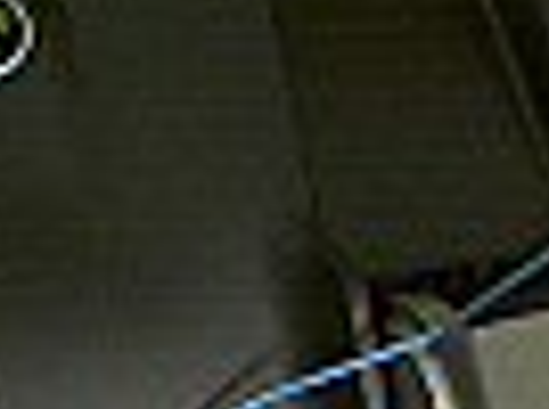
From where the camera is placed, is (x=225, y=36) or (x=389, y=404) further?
(x=225, y=36)

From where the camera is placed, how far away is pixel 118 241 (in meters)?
0.405

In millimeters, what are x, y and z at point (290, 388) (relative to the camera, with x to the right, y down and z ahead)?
(8, 96, 385)

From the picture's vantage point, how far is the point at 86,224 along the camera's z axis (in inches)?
15.93

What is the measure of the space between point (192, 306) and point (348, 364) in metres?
0.090

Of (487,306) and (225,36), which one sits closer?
(487,306)

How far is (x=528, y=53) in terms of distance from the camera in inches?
20.58

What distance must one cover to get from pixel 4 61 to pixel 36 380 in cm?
17.5

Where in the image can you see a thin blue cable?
(520, 274)

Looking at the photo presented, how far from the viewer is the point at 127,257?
40.3cm

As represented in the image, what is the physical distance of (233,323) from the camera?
1.310 ft

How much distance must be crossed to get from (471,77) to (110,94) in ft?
0.830

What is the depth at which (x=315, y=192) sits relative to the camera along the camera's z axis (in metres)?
0.461

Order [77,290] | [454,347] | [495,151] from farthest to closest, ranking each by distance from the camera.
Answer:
[495,151] > [77,290] > [454,347]

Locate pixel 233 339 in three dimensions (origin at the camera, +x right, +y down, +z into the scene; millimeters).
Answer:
(-22, 72, 397)

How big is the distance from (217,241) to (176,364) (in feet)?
0.232

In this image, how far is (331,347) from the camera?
0.398m

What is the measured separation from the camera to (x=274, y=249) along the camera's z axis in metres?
0.415
